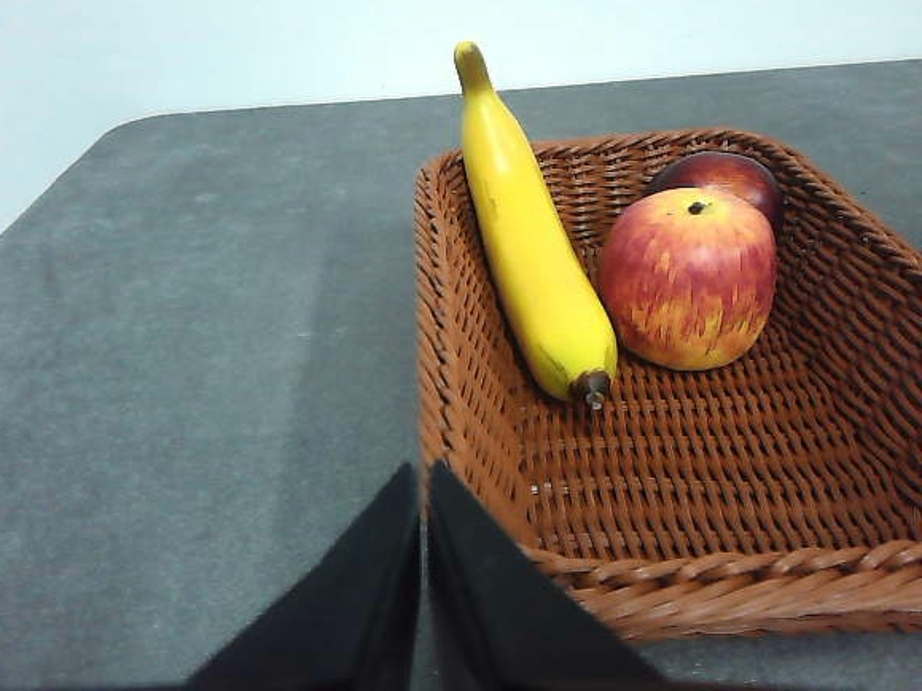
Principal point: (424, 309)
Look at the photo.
Measured from the camera, what are the coordinates of the yellow banana along x right, y down, z forward? Please use cm.
(4.7, -2.8, 31.6)
how far is the red apple from the camera along each axis (x right, y down, z forward)? give three numbers in cm.
(10.0, -1.2, 27.7)
